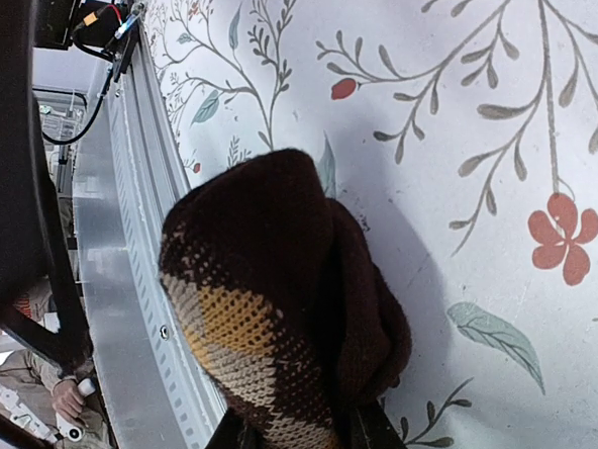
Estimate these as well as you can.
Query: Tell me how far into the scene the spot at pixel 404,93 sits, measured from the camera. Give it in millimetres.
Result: Approximately 88 millimetres.
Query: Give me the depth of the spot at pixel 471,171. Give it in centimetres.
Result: I'd say 7.5 centimetres.
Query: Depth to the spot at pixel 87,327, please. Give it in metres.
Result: Somewhere near 0.102 metres.
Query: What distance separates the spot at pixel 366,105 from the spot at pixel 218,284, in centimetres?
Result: Around 6.8 centimetres.
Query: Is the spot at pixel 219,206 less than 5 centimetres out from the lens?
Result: No.
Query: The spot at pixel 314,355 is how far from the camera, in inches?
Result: The depth is 2.7 inches.
